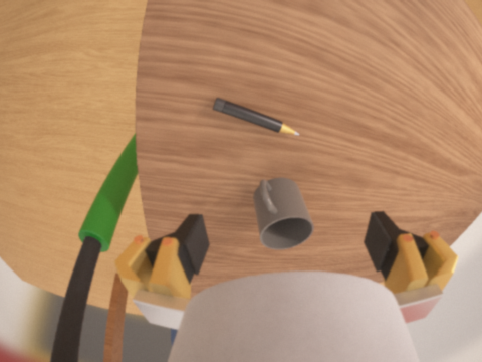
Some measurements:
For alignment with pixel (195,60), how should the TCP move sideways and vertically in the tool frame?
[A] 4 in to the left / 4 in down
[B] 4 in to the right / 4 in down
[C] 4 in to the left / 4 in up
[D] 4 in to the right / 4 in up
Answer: C
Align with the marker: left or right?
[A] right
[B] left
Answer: B
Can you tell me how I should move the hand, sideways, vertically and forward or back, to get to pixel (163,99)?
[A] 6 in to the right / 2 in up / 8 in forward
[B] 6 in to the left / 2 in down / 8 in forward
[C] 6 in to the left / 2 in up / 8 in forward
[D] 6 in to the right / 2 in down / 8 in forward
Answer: C
